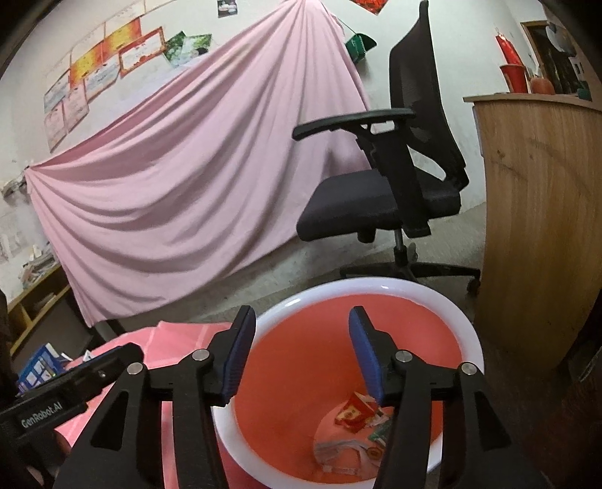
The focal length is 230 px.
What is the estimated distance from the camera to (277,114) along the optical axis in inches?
33.65

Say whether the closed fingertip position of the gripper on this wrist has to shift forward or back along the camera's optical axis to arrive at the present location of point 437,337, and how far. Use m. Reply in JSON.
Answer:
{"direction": "forward", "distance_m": 0.085}

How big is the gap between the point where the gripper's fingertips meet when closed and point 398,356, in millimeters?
69

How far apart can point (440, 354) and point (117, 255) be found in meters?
1.260

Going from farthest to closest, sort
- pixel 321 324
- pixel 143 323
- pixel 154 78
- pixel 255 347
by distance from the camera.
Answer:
1. pixel 143 323
2. pixel 154 78
3. pixel 321 324
4. pixel 255 347

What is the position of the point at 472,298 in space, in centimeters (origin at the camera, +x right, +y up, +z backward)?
(69.0, -18.5, -71.7)

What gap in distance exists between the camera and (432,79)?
1.057ft

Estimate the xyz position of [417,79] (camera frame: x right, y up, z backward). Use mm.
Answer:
(314, 458, -428)

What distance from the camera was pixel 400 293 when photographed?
270mm

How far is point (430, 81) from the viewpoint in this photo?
33.5 cm

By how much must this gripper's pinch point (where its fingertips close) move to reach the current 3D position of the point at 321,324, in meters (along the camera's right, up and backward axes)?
(0.030, -0.067, -0.185)

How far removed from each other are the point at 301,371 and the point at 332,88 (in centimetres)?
104.4

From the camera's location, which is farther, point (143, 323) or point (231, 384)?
point (143, 323)

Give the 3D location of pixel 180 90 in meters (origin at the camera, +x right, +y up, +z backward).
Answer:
(-0.518, 0.701, -0.728)

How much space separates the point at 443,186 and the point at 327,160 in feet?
1.911

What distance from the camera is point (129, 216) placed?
846 mm

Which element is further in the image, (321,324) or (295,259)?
(295,259)

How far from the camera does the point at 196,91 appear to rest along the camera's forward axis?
0.746 metres

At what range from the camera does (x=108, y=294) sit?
0.911 m

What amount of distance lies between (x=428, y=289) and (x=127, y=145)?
117.8cm

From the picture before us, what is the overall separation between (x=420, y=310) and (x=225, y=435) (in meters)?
0.249

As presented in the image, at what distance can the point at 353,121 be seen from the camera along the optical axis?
33.5 centimetres

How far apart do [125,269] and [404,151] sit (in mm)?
1242

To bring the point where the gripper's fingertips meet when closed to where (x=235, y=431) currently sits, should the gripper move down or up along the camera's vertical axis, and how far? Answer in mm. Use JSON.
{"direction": "down", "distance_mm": 128}

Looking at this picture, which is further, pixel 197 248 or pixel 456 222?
pixel 456 222

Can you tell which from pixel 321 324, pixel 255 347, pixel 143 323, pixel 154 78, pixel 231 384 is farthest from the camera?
pixel 143 323

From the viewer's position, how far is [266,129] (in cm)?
87.7
